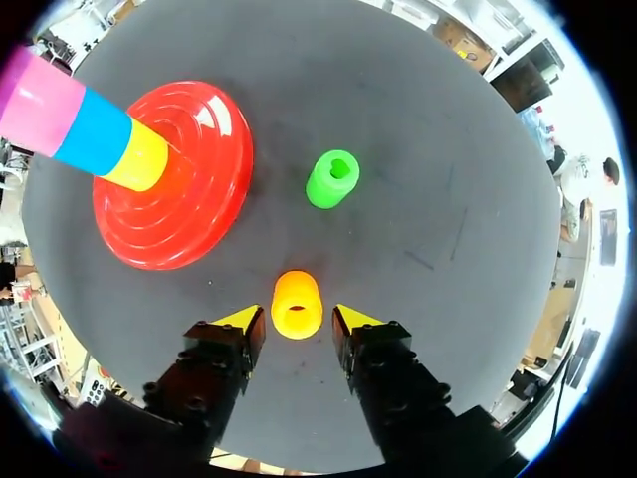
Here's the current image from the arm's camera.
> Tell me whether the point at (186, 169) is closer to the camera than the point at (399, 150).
yes
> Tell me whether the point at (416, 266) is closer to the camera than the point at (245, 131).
no
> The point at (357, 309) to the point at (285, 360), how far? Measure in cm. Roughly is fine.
8 cm
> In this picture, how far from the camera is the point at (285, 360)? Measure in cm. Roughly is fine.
16 cm
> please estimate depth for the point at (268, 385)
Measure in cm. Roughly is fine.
16 cm
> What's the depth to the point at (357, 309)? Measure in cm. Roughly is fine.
16 cm
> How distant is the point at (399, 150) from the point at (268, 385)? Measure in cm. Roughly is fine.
25 cm
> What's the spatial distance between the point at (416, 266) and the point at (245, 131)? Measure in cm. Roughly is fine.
18 cm
